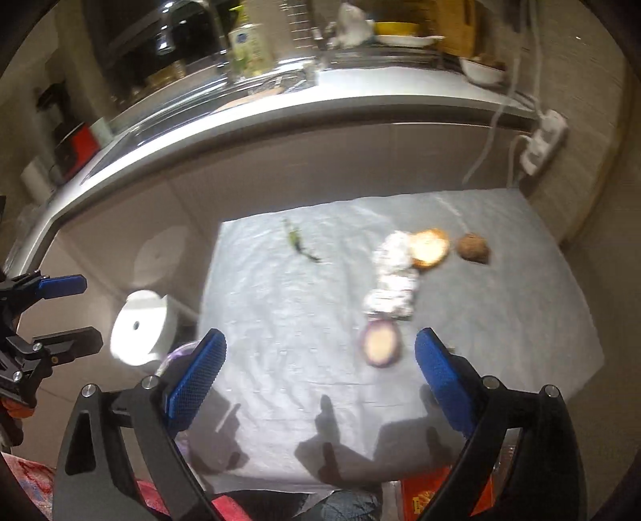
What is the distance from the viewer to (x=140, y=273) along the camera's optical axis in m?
0.661

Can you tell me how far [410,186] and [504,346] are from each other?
367 mm

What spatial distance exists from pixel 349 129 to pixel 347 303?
0.955ft

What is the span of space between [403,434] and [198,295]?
2.607 ft

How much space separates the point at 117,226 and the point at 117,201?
0.095 metres

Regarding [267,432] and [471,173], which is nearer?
[267,432]

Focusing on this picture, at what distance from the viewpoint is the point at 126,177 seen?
0.389 meters

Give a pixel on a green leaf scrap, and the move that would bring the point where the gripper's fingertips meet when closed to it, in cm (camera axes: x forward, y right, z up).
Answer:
(299, 243), offset (23.1, -3.2, 6.7)

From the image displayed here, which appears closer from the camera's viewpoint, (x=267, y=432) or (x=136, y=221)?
(x=267, y=432)

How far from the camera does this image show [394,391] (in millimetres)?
224

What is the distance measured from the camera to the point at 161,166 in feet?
1.286

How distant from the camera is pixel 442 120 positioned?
35.8 cm

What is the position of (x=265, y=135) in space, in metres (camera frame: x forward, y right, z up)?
(0.376, -0.093, 0.220)

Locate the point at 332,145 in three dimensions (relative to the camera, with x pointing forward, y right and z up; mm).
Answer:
(401, 22, 209)

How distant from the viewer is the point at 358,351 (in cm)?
25.8

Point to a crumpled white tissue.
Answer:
(395, 277)

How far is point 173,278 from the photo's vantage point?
0.704m

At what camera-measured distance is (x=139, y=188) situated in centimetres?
42.0

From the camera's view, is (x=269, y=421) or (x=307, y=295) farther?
(x=307, y=295)
